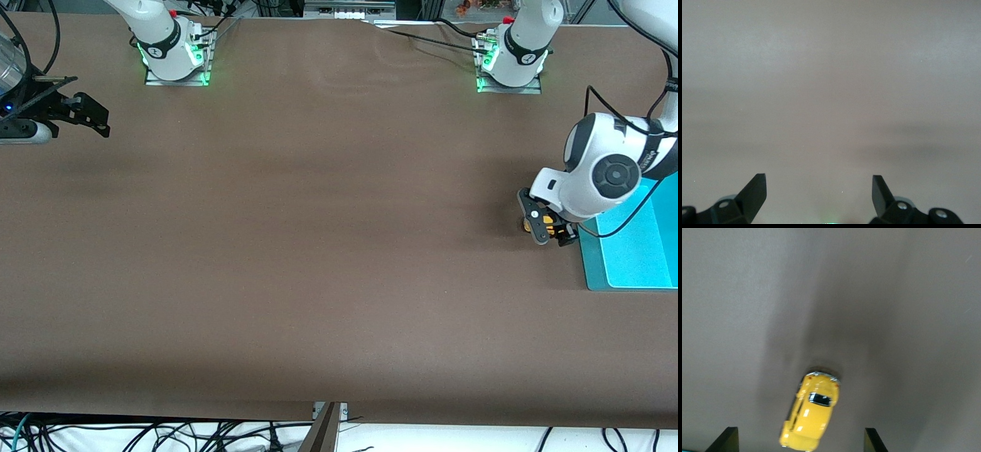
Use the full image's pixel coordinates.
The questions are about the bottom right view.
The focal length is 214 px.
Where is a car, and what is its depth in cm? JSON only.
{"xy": [811, 412], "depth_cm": 22.9}
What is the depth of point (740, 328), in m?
0.230
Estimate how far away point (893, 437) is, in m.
0.290
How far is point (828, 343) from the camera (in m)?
0.243
